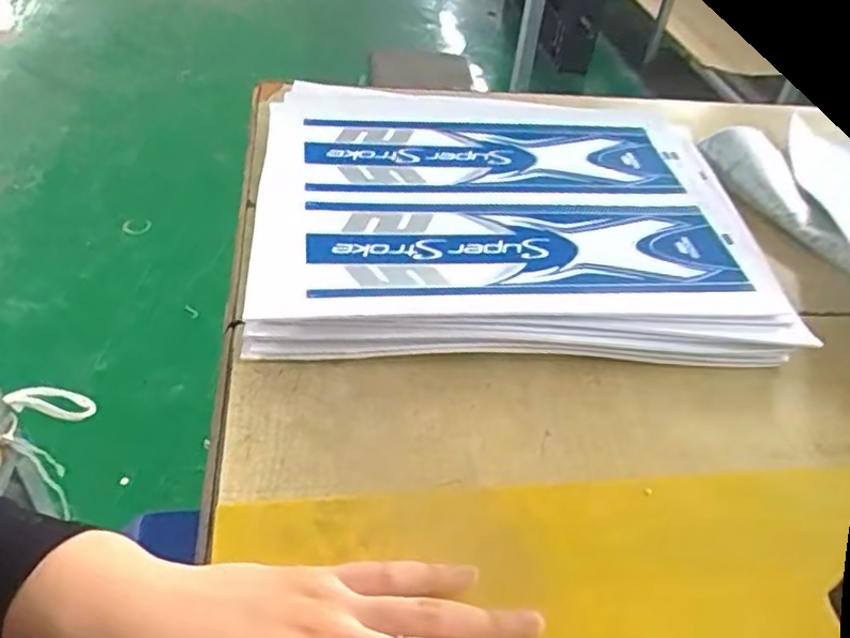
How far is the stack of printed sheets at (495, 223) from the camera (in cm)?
48.0
